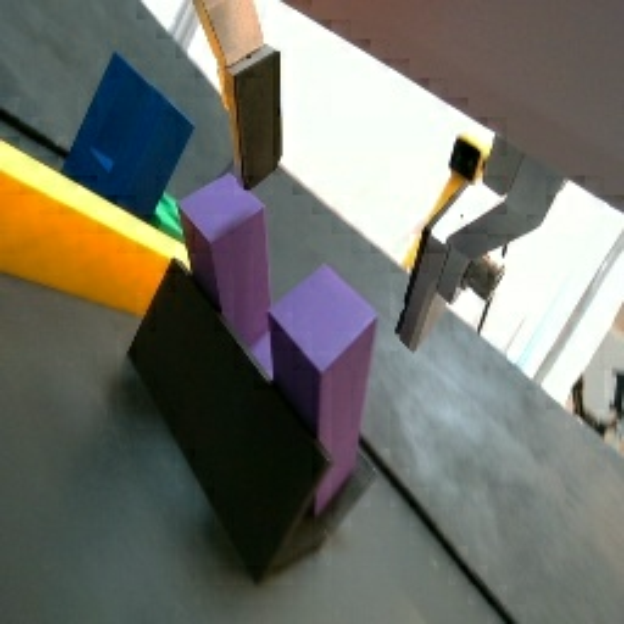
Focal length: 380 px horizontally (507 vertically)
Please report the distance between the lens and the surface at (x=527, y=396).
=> ~41.5 cm
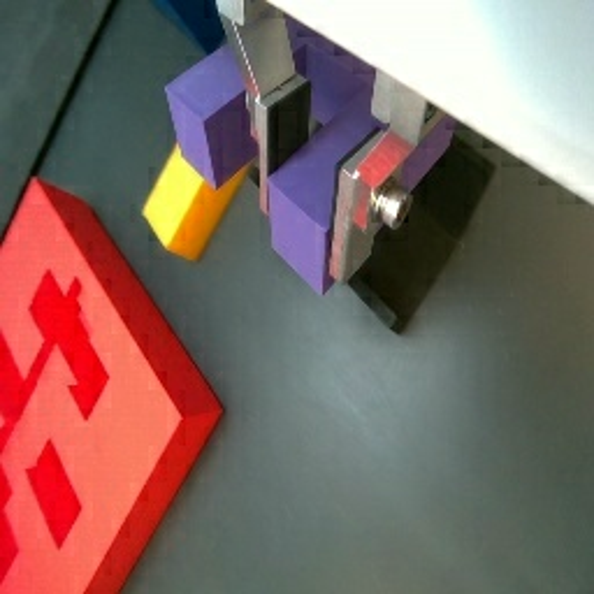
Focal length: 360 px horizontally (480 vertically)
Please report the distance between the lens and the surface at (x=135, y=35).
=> ~37.0 cm
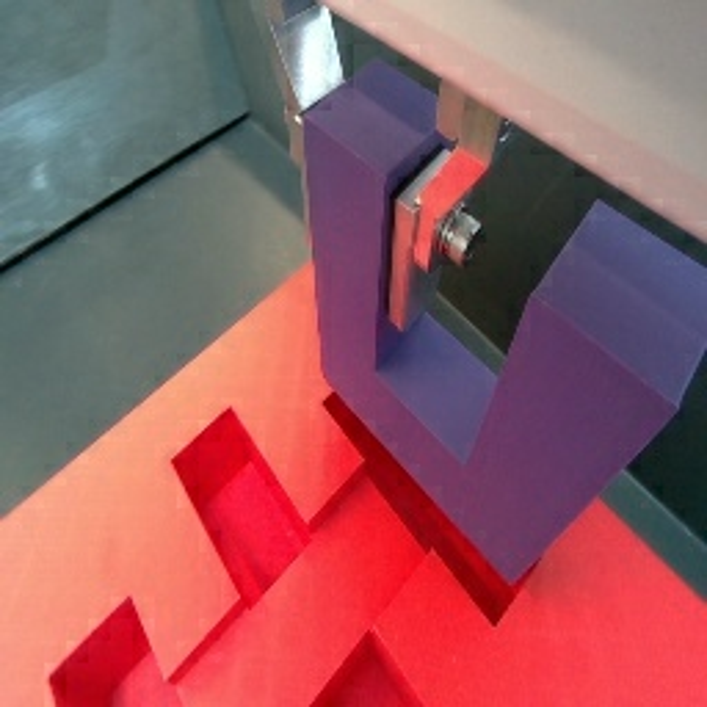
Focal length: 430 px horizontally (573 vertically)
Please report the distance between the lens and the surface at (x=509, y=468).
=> ~13.0 cm
